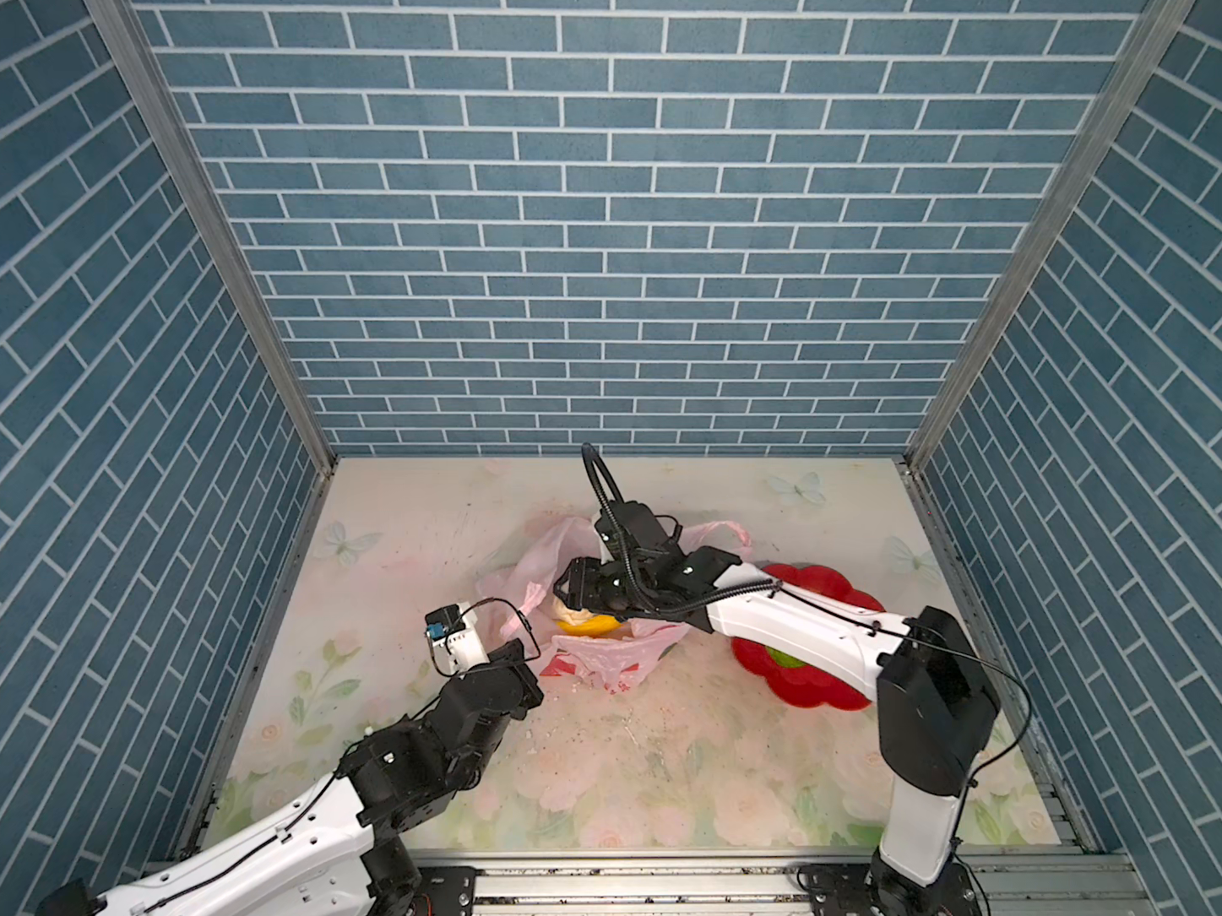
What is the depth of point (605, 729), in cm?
89.1
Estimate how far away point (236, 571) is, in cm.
96.9
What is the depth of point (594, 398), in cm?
116.3
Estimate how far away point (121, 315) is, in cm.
74.3
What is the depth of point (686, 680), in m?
0.944
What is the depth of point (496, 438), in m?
1.239
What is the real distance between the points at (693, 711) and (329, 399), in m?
0.854
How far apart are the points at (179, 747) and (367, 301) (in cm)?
70.6
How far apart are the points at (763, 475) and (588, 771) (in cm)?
65.6
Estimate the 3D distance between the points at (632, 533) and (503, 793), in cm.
42.8
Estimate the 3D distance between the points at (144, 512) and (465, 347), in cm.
53.6
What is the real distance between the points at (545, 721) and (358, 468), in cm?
64.5
